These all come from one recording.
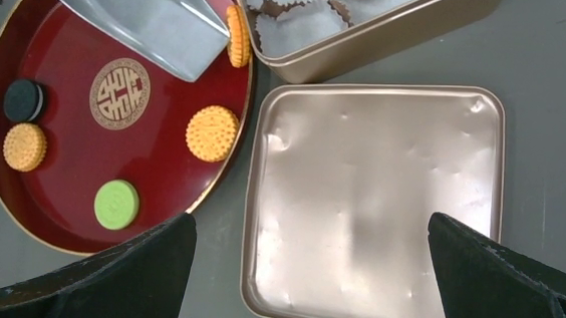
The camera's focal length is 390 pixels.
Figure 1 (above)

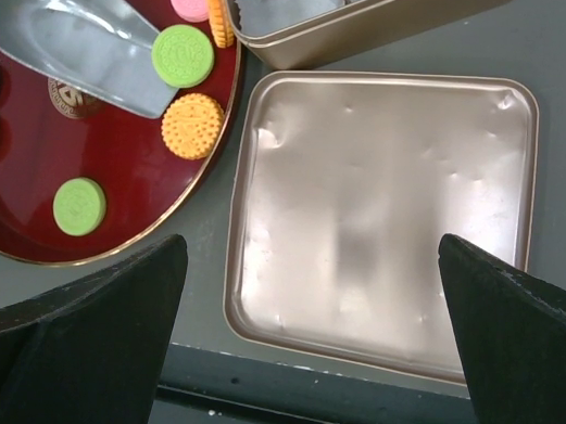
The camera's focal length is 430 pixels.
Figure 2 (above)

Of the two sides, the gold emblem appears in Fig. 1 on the left.
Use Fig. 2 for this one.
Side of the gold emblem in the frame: left.
